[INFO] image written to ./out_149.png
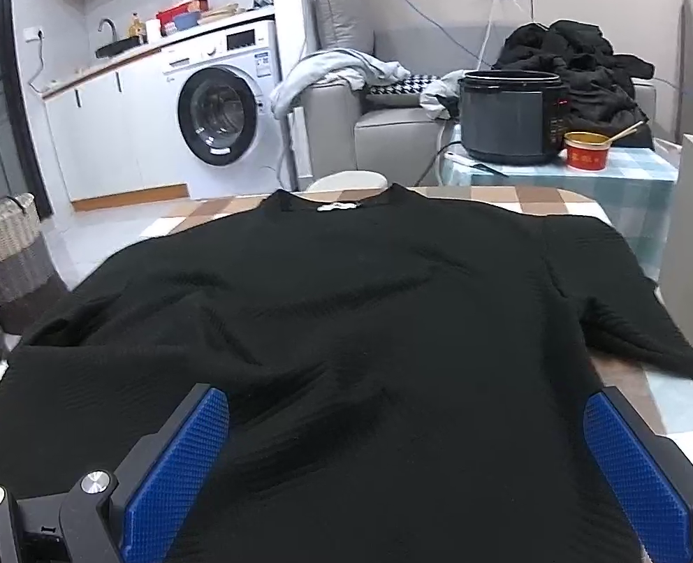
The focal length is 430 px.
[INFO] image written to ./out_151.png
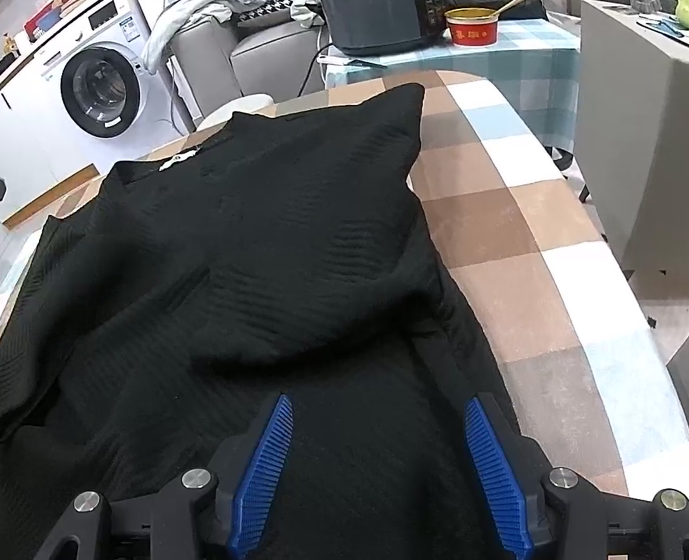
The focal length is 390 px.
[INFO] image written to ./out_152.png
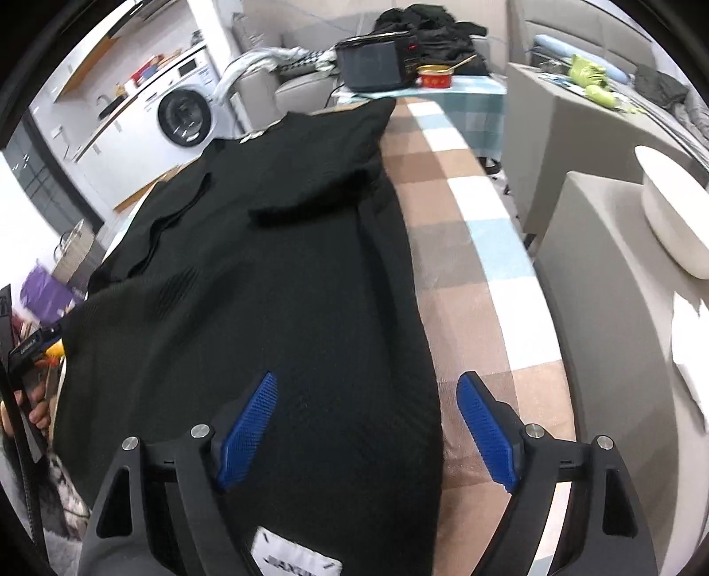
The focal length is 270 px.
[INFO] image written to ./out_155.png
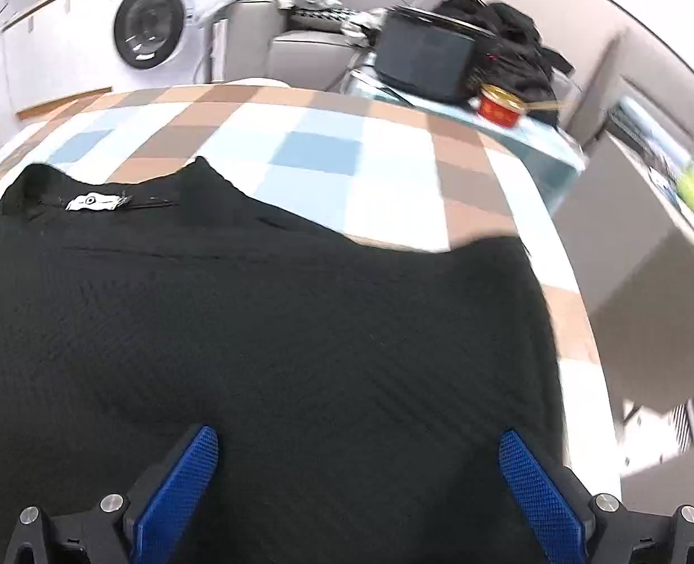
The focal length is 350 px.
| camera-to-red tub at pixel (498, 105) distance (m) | 0.739 |
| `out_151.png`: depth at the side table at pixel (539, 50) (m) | 0.732 |
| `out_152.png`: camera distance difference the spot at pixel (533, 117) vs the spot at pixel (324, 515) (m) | 0.317 |
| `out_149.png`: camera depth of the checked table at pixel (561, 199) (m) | 0.605 |
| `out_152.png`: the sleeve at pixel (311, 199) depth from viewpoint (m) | 0.255 |
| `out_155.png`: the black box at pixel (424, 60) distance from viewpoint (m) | 0.726 |
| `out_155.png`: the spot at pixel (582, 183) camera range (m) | 0.661 |
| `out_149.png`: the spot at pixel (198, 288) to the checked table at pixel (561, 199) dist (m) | 0.547 |
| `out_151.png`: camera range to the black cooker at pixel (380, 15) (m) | 0.774 |
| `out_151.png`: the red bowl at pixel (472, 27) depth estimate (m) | 0.747 |
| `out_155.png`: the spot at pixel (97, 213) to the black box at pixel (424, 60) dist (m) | 0.823 |
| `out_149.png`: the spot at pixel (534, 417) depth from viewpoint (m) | 0.265 |
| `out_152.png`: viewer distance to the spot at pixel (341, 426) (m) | 0.156 |
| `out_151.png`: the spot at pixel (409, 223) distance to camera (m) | 0.246 |
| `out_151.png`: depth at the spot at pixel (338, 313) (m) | 0.201 |
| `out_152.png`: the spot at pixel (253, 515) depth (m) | 0.128 |
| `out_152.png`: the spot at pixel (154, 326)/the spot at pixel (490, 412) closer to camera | spot at pixel (490, 412) |
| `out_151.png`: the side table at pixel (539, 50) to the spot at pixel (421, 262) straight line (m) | 0.863 |
